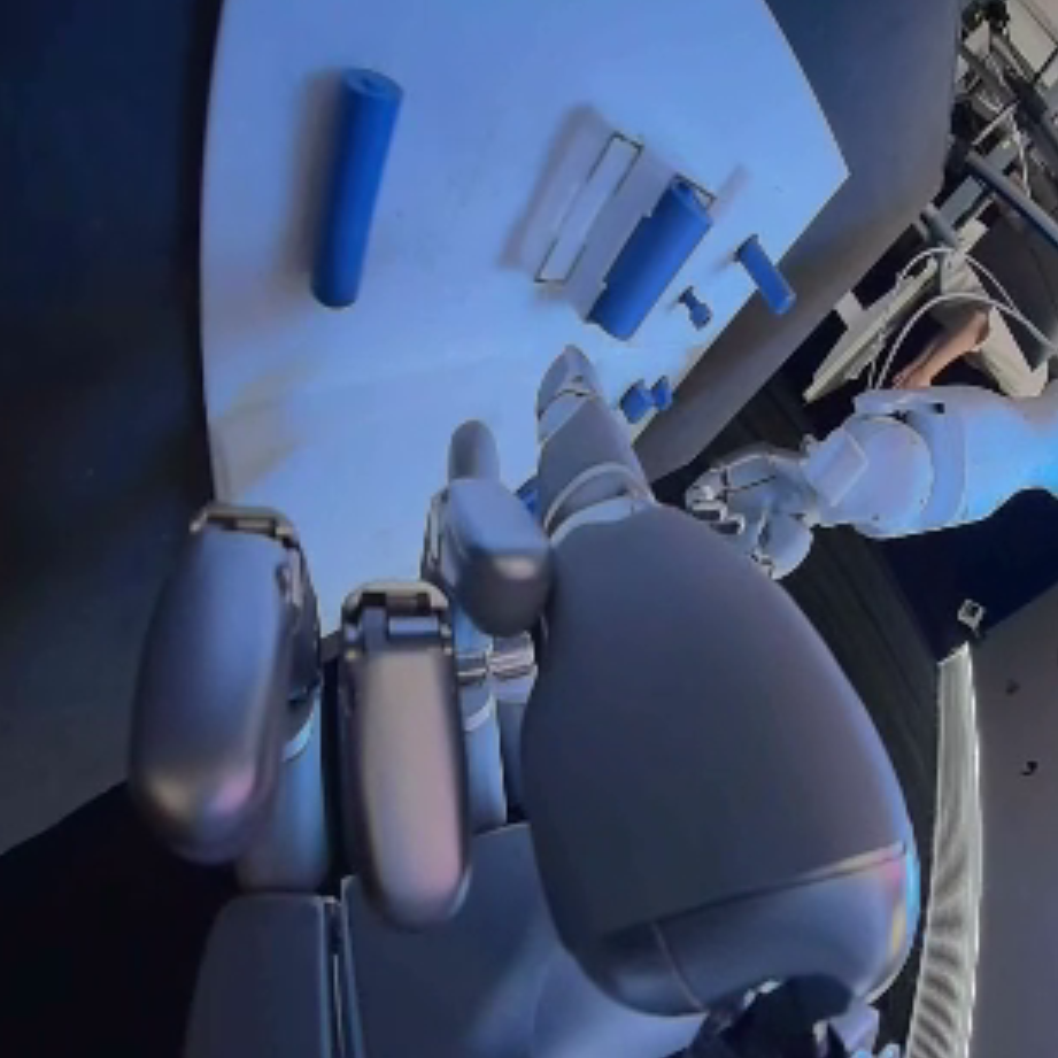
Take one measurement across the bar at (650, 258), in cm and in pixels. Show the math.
Physical size ≈ 6.1 cm
Opposite edges: (603, 325), (699, 191)
Apparent size = sqrt((699 - 603)^2 + (325 - 191)^2) = 165 px
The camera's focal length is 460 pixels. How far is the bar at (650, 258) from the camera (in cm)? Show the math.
Distance from the camera = focal length * physical size / apparent size = 460 * 6.1 / 165 = 17.0 cm
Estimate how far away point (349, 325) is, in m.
0.137
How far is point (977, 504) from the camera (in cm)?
34.3
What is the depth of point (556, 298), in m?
0.202
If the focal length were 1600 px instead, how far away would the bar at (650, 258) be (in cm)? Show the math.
Distance from the camera = focal length * physical size / apparent size = 1600 * 6.1 / 165 = 59.2 cm
